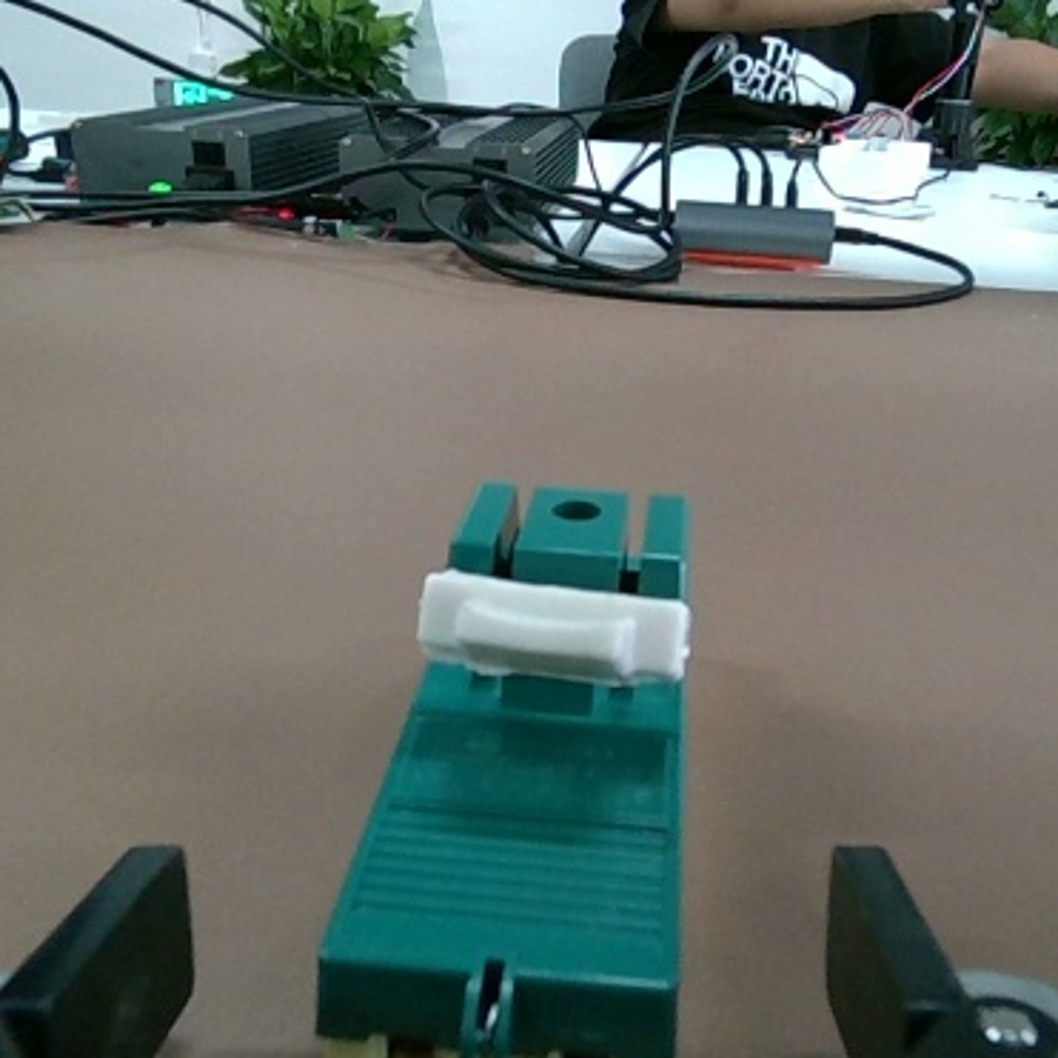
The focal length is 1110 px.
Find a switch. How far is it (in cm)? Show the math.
Position in the image: (534, 791)
Opposite edges: (373, 805), (683, 825)
Apparent span = sqrt((683 - 373)**2 + (825 - 805)**2) = 311 px
True span ~ 4.3 cm
Distance from the camera = focal length * true span / apparent span = 1110 * 4.3 / 311 = 15.3 cm
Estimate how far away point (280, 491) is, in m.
0.32
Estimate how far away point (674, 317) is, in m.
0.52
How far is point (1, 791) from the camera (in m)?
0.20
